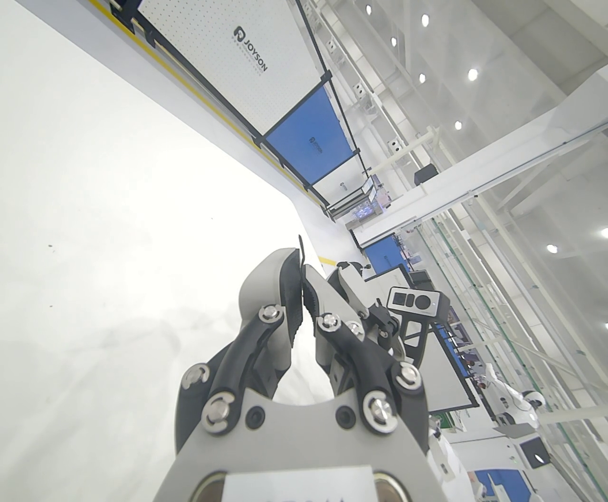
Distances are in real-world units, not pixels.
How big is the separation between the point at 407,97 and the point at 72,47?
18.522ft

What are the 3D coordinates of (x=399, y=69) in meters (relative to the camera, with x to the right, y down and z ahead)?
(1.952, -3.873, 4.171)

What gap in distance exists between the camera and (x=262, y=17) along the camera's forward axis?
146.9 cm

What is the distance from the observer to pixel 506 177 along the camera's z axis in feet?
8.098

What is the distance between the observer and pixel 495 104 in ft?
9.090

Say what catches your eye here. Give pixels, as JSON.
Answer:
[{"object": "zip tie", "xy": [301, 241]}]

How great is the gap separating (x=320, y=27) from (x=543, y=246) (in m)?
5.511

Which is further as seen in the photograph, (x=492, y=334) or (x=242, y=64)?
(x=492, y=334)

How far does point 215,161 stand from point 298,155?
94.82 inches

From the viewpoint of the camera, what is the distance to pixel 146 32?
4.576 feet

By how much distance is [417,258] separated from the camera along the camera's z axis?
4.229 metres

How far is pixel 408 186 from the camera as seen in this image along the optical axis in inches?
160.69

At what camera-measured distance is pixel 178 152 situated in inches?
13.98

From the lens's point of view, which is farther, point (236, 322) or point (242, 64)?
point (242, 64)

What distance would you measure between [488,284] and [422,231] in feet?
4.853

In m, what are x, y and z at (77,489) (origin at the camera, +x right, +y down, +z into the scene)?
(-0.137, 0.137, 0.119)

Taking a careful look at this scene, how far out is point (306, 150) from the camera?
255.0 cm

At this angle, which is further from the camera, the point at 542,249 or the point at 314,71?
the point at 542,249
